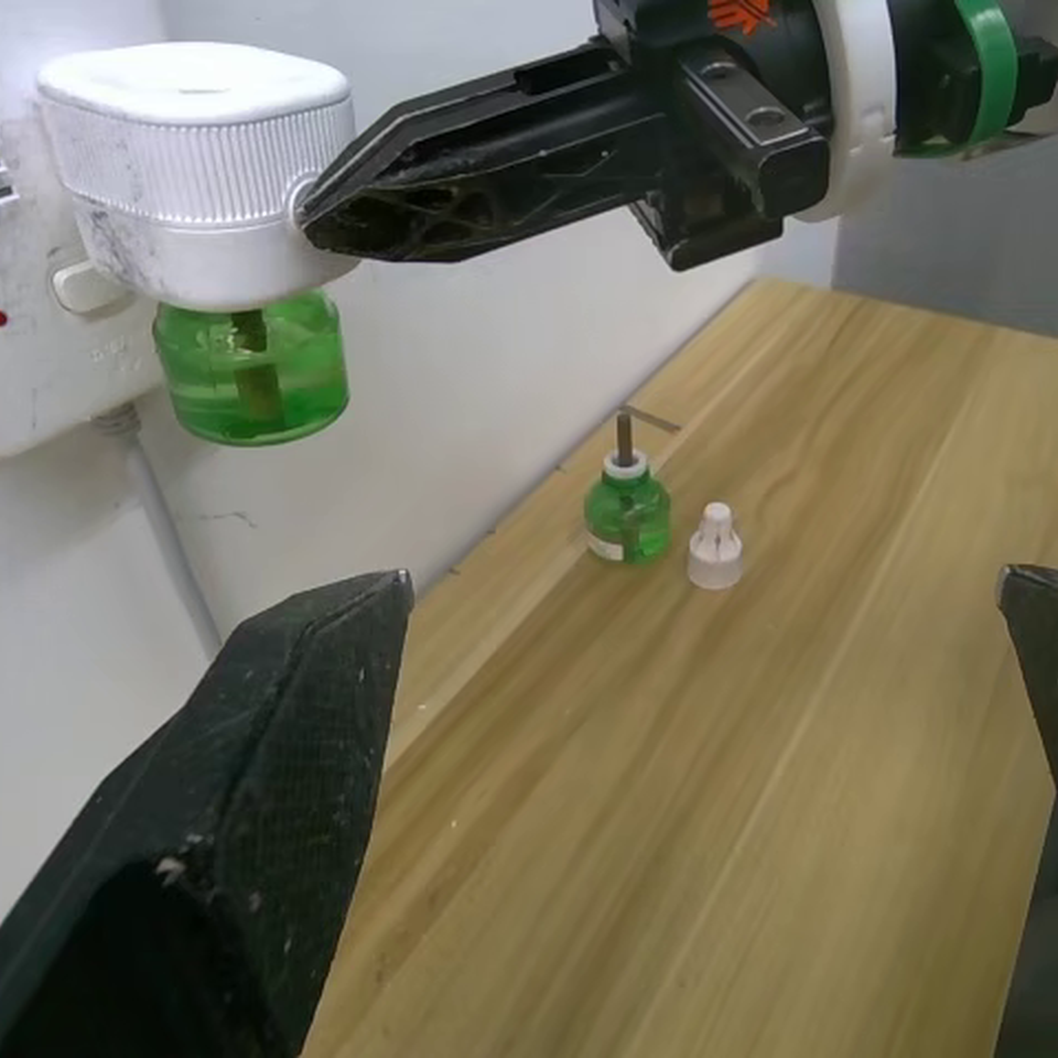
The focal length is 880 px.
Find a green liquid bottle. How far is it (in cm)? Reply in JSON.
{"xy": [256, 375], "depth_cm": 19.9}
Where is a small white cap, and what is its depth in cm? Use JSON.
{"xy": [717, 552], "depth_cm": 41.6}
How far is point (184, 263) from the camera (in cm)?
17.3
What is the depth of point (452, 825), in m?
0.339
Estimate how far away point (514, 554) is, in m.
0.458
